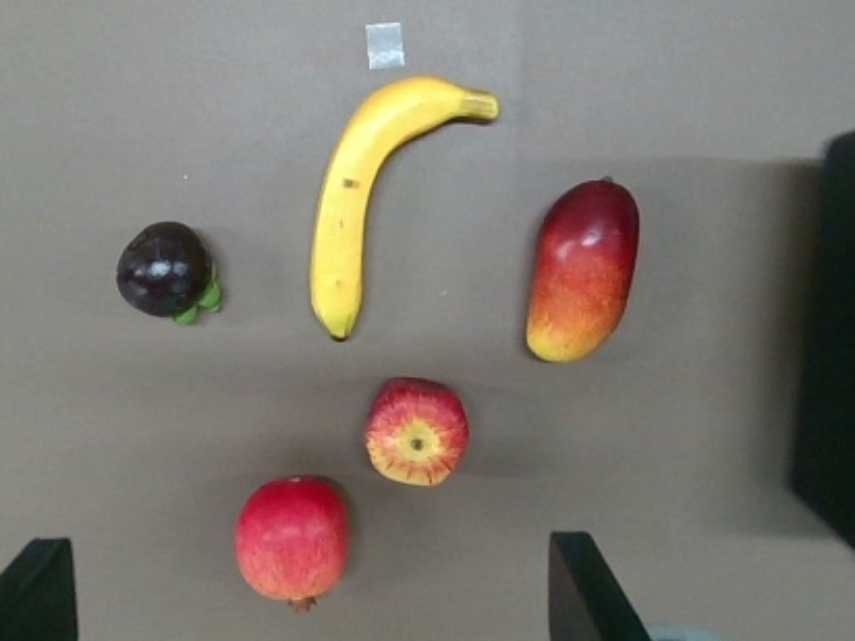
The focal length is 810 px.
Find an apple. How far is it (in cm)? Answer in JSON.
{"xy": [418, 417], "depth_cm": 50.3}
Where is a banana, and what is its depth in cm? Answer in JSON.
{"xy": [418, 104], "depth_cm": 51.6}
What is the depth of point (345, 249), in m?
0.519
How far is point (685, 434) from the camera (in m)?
0.558
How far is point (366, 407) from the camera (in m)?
0.564
